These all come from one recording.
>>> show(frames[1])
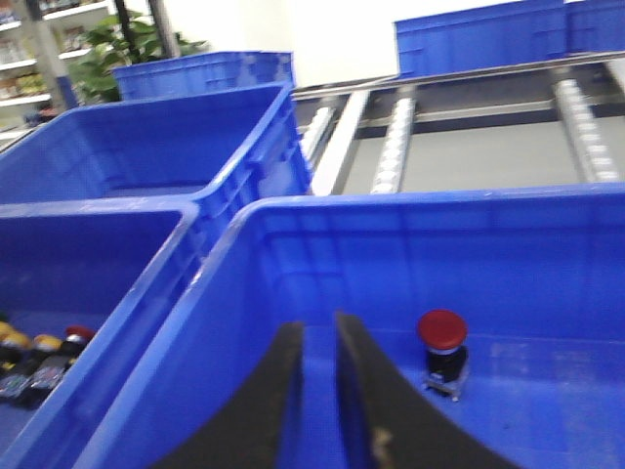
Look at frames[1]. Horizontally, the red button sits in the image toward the right.
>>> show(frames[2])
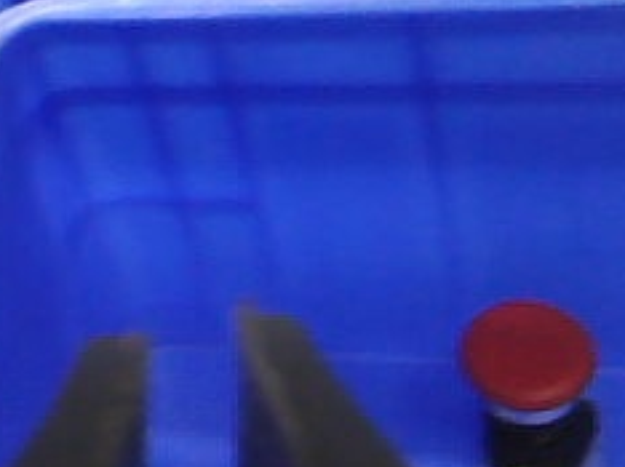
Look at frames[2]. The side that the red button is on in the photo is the right.
